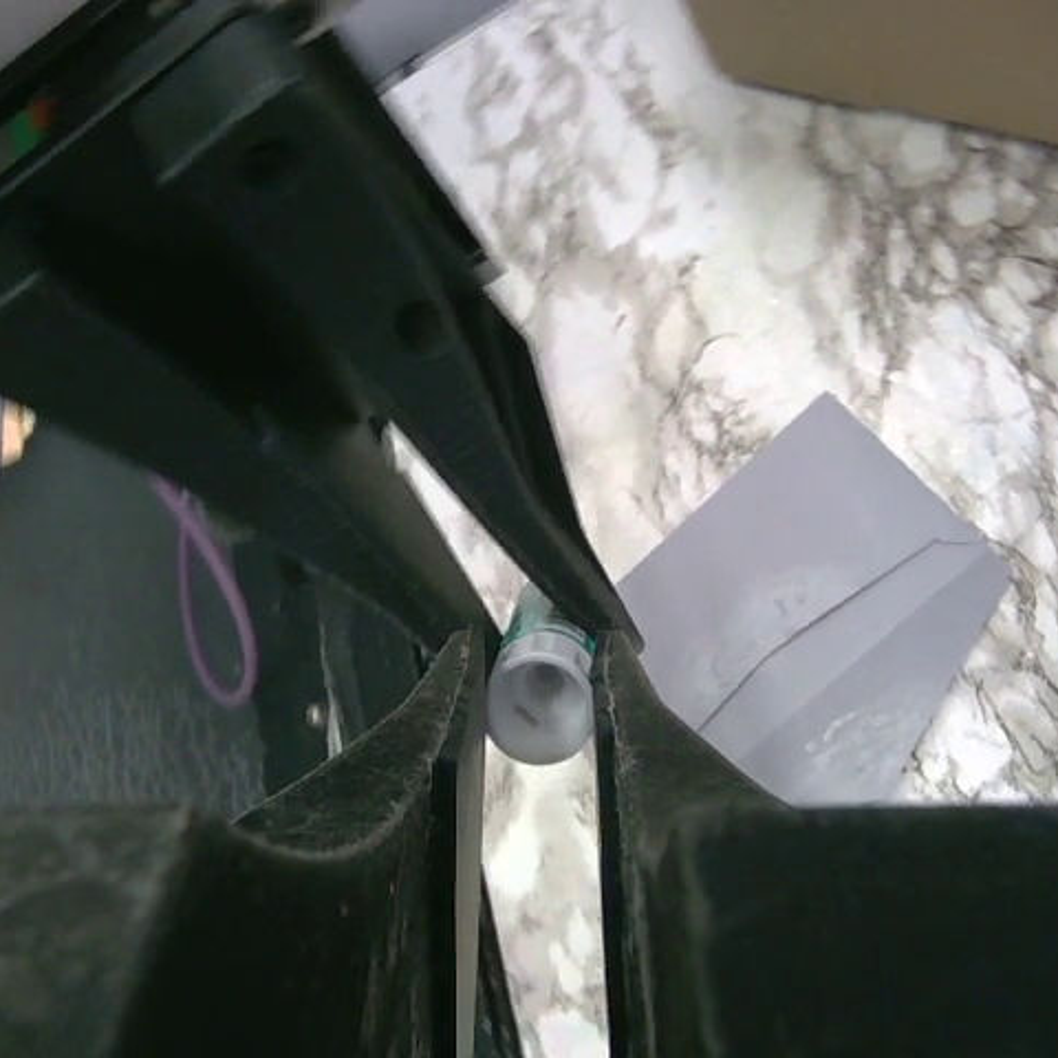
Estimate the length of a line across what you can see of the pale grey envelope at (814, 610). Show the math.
True size ≈ 15.2 cm
Edge pixels: (703, 507), (929, 717)
Apparent size = √((929 − 703)² + (717 − 507)²) = 309 px
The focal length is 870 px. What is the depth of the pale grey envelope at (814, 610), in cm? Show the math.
Depth = focal length × true size / apparent size = 870 × 15.2 / 309 = 42.8 cm
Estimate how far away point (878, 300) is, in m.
0.446
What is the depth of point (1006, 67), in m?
0.377
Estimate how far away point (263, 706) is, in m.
0.554
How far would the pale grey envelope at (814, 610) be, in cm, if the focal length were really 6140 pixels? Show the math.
Depth = focal length × true size / apparent size = 6140 × 15.2 / 309 = 302.0 cm
